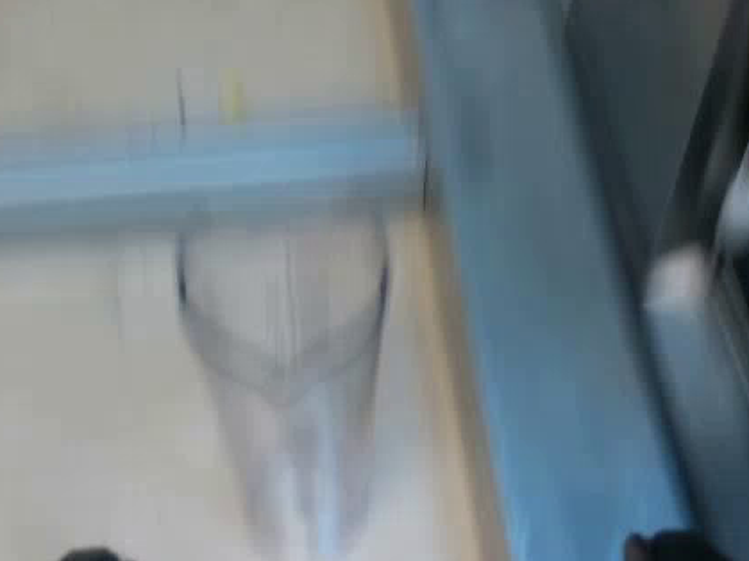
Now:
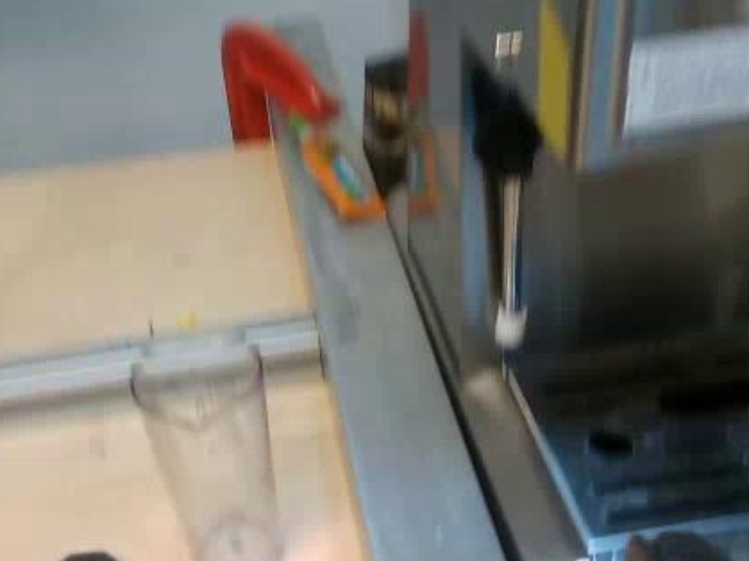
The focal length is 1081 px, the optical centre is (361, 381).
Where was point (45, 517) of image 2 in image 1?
[36, 411]
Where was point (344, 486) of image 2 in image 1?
[448, 403]
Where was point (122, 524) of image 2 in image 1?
[143, 433]
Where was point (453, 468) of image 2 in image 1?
[633, 430]
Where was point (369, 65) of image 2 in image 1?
out of view
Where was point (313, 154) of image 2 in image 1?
out of view
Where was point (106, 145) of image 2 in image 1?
out of view
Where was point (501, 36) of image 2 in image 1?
out of view
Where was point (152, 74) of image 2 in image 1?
out of view
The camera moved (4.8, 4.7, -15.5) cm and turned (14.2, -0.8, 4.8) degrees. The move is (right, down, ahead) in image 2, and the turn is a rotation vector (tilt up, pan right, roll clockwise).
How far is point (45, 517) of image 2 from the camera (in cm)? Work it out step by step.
Same point in image 1: (36, 411)
Lens distortion: small
Without the rotation = (36, 411) rotated by (-14.2, 0.8, -4.8) degrees = (55, 714)
Parallax in y = 714 - 517 = 197 px
Pixels from centre = 714 - 381 = 333 px
Depth = (focal length × move down - pixels from centre × move ahead) / parallax = (1081 × 4.7 - 333 × (-15.5)) / 197 = (5080.7 - (-5161.5)) / 197 = 10242.2 / 197 = 52.0 cm
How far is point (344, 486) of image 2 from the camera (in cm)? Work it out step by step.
Same point in image 1: (448, 403)
Lens distortion: small
Without the rotation = (448, 403) rotated by (-14.2, 0.8, -4.8) degrees = (480, 669)
Parallax in y = 669 - 486 = 183 px
Pixels from centre = 669 - 381 = 288 px
Depth = (focal length × move down - pixels from centre × move ahead) / parallax = (1081 × 4.7 - 288 × (-15.5)) / 183 = (5080.7 - (-4464)) / 183 = 9544.7 / 183 = 52.2 cm
